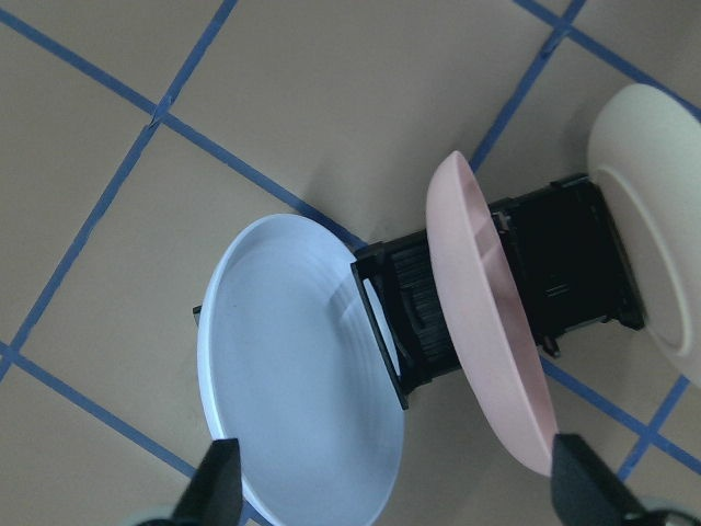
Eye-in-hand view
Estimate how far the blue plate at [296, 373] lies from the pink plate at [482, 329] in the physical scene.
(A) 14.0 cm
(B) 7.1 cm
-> A
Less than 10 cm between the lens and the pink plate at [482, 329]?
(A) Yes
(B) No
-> B
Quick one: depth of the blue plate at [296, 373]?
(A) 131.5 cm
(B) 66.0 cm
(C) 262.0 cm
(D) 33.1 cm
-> D
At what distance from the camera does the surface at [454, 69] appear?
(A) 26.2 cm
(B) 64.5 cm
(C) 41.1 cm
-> C
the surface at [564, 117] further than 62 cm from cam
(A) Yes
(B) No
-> B
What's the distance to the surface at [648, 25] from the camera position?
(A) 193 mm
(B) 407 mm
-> B
